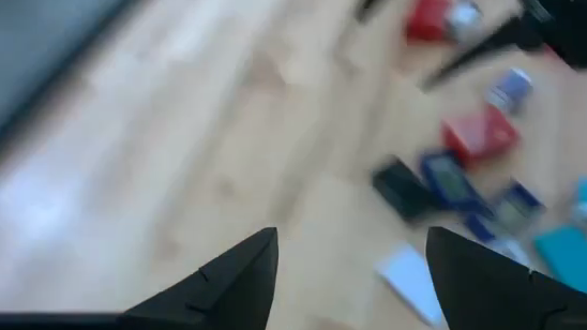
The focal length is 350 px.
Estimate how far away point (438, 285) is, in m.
0.099
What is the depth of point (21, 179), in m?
0.379
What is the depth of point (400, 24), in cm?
45.2
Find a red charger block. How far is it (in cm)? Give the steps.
Pixel: (479, 134)
Opposite edges: (446, 147), (511, 123)
Apparent span = sqrt((511 - 446)**2 + (147 - 123)**2) = 69 px
True span ~ 6.3 cm
Distance = focal length * true span / apparent span = 350 * 6.3 / 69 = 32.0 cm
